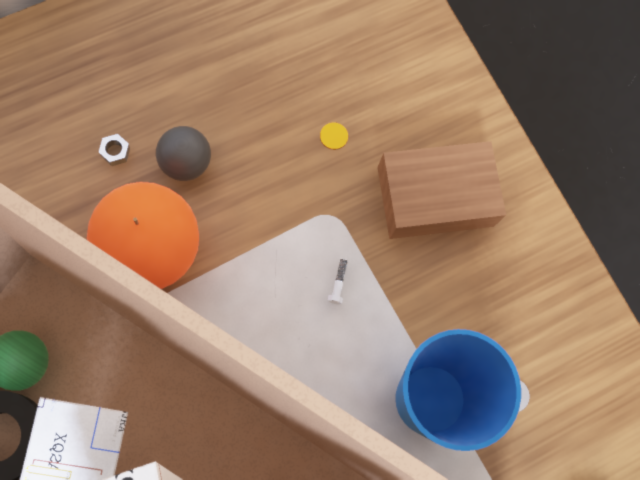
range to the cup near [459, 390]: 596 millimeters
closer to camera (point [605, 189] vs point [514, 128]): Point [514, 128]
the nut near [111, 142] depth: 621 millimeters
the ball near [183, 153] z distance from camera: 589 millimeters
camera-to-coin near [334, 136] distance: 640 millimeters
the coin near [334, 136] / the cup near [459, 390] distance: 211 millimeters
